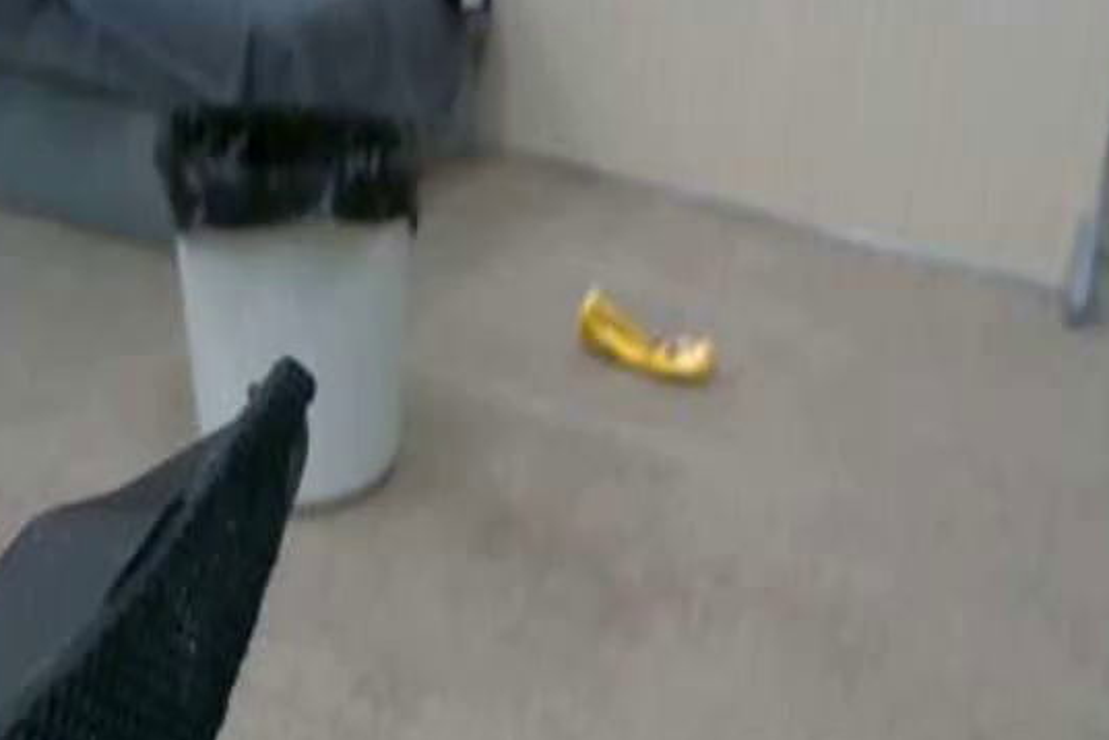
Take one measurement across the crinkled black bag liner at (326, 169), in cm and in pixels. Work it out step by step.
Real span ≈ 21.9 cm
Edge pixels: (162, 169), (416, 169)
Apparent span = 416 − 162 = 254 px
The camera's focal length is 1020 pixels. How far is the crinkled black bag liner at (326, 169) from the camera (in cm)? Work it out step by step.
Distance from the camera = focal length × real span ÷ apparent span = 1020 × 21.9 ÷ 254 = 87.9 cm
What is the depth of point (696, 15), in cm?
191.7
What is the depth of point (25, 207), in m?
1.527
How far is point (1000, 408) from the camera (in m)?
1.401
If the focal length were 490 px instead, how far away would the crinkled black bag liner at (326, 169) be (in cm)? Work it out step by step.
Distance from the camera = focal length × real span ÷ apparent span = 490 × 21.9 ÷ 254 = 42.2 cm
